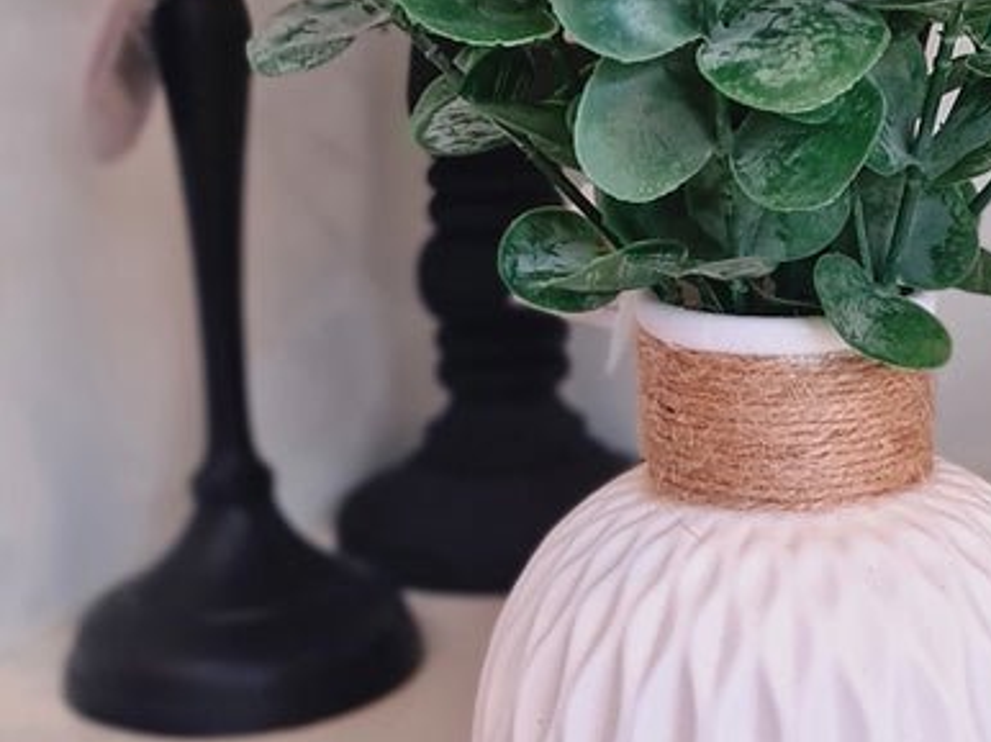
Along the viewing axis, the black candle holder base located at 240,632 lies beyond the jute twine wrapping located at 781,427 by 314 mm.
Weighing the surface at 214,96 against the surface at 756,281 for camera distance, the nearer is the surface at 756,281.
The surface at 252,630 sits 1002 mm from the camera.
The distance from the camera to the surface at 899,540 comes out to 679 mm.
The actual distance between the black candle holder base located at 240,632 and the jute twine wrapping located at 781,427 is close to 357 mm.
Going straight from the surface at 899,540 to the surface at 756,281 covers 61 mm.
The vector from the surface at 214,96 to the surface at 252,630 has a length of 159 mm.
